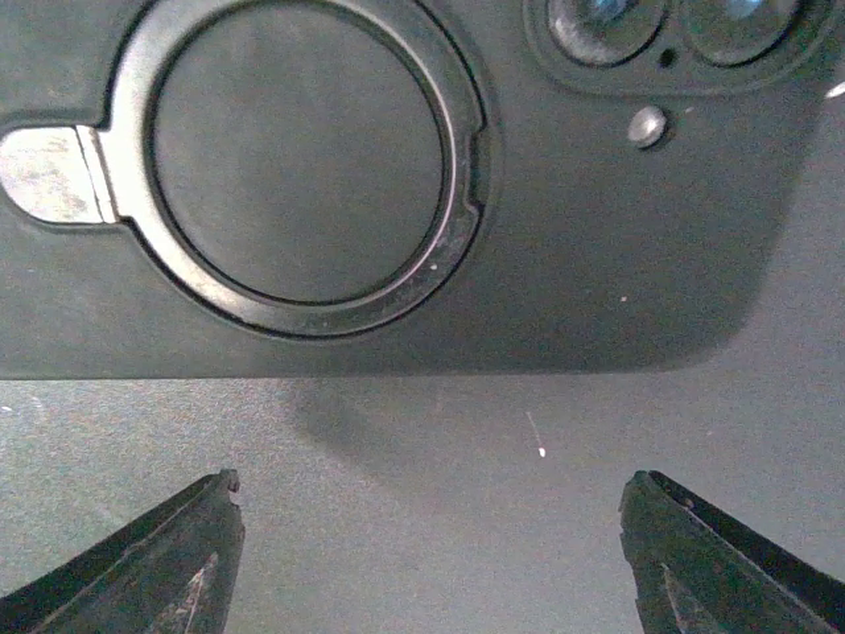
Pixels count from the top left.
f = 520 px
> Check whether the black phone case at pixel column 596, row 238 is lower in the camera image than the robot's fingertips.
no
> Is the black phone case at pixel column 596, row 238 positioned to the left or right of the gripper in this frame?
right
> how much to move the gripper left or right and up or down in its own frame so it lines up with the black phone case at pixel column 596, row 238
right 3.0 centimeters; up 4.4 centimeters
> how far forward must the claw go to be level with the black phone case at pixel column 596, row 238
2.0 centimeters
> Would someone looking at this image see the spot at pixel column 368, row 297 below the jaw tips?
no
